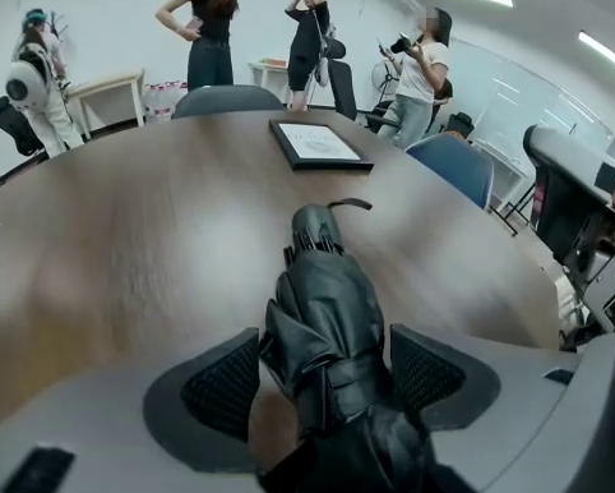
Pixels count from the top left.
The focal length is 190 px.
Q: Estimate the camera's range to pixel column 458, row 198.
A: Around 326 mm
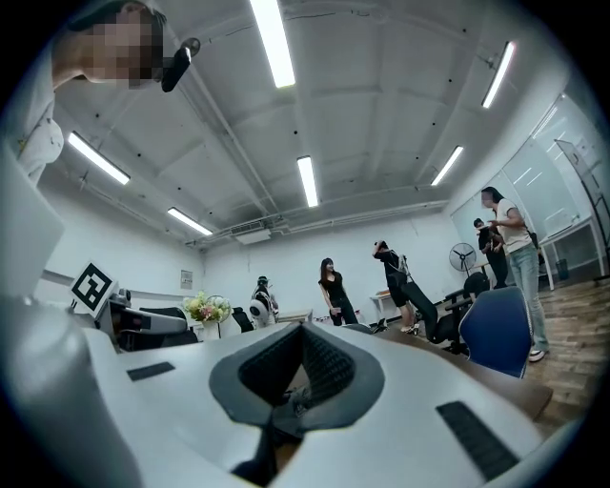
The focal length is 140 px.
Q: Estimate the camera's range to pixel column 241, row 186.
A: Around 2563 mm
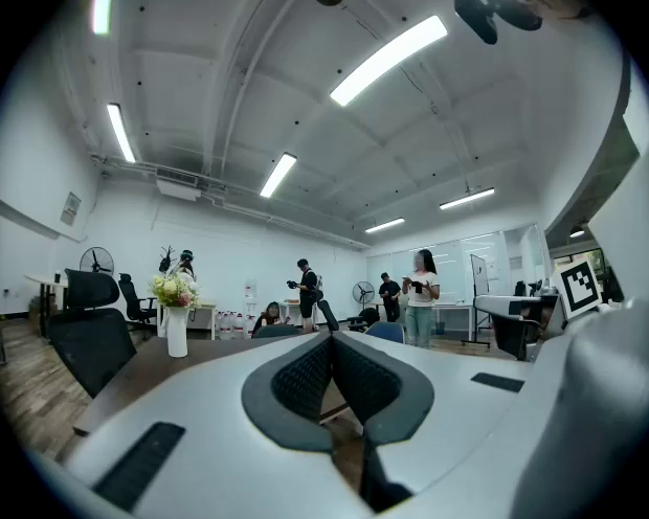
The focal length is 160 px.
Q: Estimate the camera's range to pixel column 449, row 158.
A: Around 2428 mm
